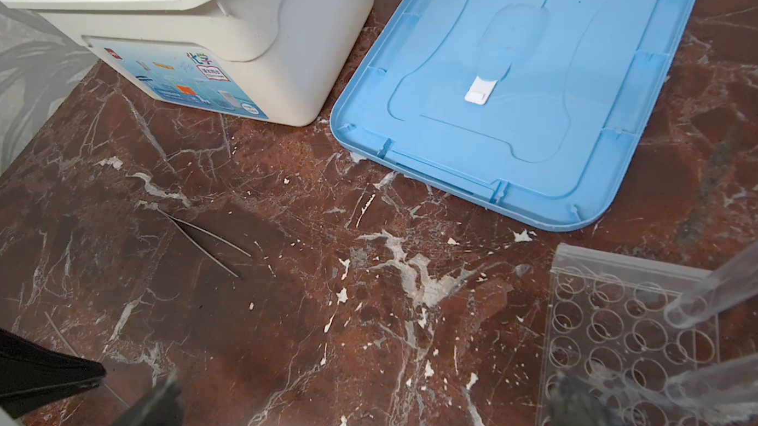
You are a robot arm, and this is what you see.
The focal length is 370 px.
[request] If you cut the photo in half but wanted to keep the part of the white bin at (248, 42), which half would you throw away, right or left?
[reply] right
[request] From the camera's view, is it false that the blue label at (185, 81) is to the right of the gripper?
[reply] yes
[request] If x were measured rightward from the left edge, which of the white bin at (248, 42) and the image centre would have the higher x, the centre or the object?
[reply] the centre
